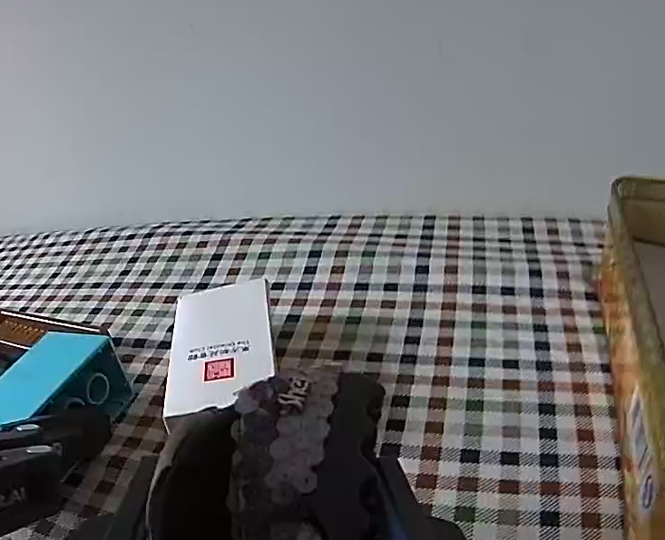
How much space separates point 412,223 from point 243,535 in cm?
22.2

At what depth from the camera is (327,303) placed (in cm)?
24.2

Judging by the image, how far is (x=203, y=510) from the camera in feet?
0.30

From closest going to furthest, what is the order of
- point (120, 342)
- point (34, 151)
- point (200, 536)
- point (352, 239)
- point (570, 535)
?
1. point (200, 536)
2. point (570, 535)
3. point (120, 342)
4. point (352, 239)
5. point (34, 151)

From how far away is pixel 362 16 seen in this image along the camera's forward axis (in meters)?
0.25

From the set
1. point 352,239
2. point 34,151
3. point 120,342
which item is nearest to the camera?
point 120,342

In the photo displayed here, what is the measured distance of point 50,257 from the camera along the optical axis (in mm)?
328

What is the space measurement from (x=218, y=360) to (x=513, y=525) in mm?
109

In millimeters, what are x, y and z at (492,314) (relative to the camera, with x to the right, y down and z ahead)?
(67, 18, 225)

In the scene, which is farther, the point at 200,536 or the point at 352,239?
the point at 352,239

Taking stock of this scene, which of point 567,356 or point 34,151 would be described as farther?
point 34,151

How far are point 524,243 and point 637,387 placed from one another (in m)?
0.13

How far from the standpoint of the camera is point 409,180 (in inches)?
11.62

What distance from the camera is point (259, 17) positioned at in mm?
263

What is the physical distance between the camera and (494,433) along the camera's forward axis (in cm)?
17.3

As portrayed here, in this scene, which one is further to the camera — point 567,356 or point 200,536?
point 567,356

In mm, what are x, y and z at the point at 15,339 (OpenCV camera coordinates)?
(-151, 31, 234)

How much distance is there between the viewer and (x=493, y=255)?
0.847 ft

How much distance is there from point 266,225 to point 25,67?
18.7 centimetres

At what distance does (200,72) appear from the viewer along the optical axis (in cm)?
28.5

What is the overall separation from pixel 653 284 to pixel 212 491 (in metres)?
0.19

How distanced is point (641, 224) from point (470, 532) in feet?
0.50

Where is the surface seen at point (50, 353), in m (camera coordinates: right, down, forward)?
(-0.108, 0.031, 0.193)
